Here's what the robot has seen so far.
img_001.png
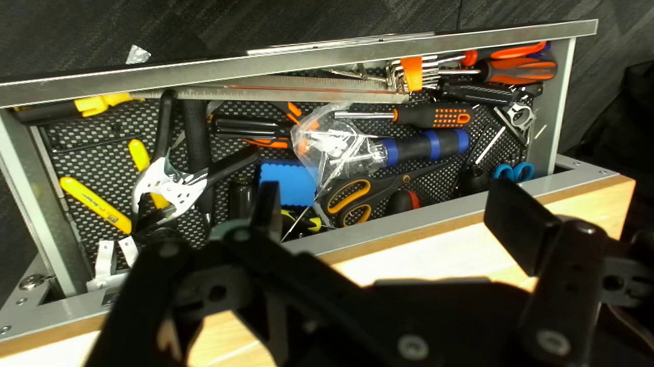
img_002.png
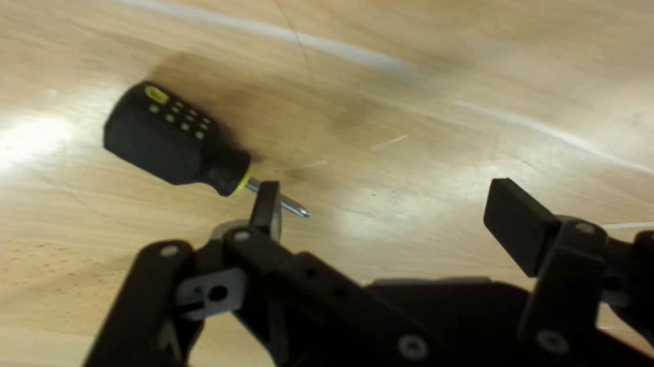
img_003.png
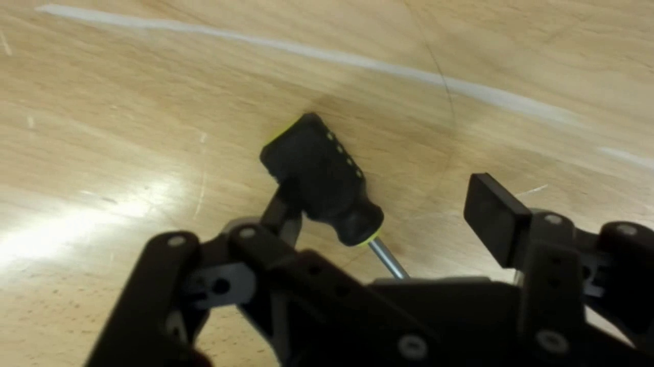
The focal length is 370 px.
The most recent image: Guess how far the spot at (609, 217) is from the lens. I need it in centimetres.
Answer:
18.6 cm.
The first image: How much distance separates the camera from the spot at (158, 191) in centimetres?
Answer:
35.1 cm.
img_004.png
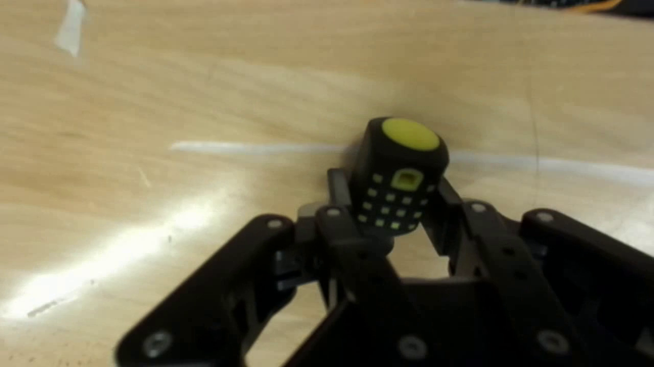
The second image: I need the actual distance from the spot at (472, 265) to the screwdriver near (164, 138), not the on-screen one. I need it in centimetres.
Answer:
20.7 cm.
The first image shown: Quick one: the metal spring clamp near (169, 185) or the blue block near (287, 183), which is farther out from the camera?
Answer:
The blue block.
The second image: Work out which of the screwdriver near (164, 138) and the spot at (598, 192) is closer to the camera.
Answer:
The screwdriver near (164, 138).
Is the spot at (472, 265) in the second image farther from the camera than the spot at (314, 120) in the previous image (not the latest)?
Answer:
Yes.
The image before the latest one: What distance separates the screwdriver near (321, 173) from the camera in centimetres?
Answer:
15.6 cm.
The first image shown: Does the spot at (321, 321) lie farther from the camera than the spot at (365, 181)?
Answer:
No.
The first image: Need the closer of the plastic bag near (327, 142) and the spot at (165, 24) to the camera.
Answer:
The plastic bag near (327, 142).
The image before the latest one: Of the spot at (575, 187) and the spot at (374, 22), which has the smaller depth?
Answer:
The spot at (374, 22).
